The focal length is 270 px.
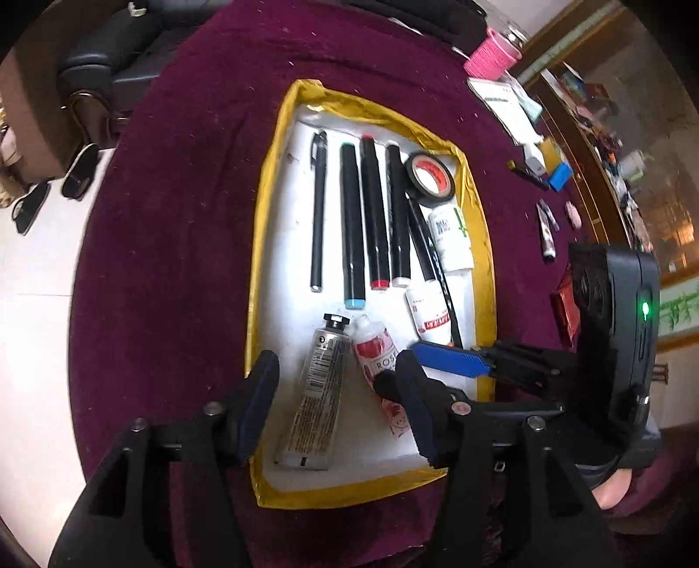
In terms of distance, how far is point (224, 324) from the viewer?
0.156m

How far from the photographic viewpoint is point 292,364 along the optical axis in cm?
16.5

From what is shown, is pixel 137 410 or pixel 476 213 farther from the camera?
pixel 476 213

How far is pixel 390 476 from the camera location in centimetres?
14.5

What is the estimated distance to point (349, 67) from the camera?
270mm

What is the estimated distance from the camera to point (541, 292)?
0.297 m

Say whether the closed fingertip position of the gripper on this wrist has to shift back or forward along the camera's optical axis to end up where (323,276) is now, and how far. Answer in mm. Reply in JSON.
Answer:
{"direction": "forward", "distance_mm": 56}

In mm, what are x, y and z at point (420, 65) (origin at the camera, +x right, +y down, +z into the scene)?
(147, -395, 342)

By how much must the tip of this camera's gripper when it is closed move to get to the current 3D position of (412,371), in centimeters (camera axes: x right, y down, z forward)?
(2.9, -0.3, -3.4)

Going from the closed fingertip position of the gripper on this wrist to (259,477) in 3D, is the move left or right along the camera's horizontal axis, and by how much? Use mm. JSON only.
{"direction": "left", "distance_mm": 42}

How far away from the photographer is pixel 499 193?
308mm

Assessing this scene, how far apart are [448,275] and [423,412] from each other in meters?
0.172

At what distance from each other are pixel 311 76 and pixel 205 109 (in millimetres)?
136

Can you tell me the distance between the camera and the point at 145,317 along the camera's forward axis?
138 millimetres

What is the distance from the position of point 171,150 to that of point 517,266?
0.386m

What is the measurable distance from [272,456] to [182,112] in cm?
28.2

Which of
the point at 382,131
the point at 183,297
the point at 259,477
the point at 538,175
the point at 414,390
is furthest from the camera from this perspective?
the point at 538,175

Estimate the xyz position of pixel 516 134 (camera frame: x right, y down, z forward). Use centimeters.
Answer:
(35.9, -30.6, 38.7)

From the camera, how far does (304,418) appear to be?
0.153 meters

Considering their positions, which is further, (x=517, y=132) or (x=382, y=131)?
(x=517, y=132)

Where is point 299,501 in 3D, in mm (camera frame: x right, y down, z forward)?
(-20, 113, 107)

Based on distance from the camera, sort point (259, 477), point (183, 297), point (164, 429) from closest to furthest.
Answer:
point (164, 429) < point (259, 477) < point (183, 297)

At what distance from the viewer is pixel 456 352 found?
0.168 metres

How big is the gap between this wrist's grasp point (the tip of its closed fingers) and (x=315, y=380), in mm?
37

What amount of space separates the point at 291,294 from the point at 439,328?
10.9 centimetres

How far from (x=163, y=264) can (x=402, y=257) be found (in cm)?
17.5

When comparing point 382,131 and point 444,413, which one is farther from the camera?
point 382,131
